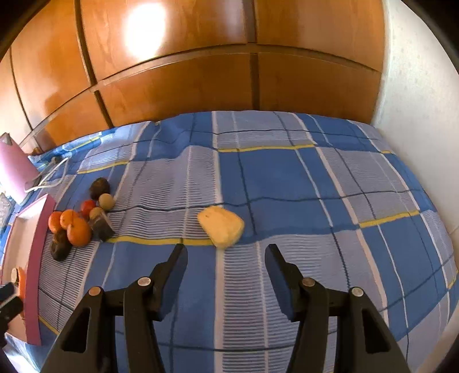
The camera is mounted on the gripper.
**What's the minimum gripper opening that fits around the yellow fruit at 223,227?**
3.5 centimeters

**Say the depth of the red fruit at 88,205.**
21.0 centimeters

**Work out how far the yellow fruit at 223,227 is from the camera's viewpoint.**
16.8 centimeters

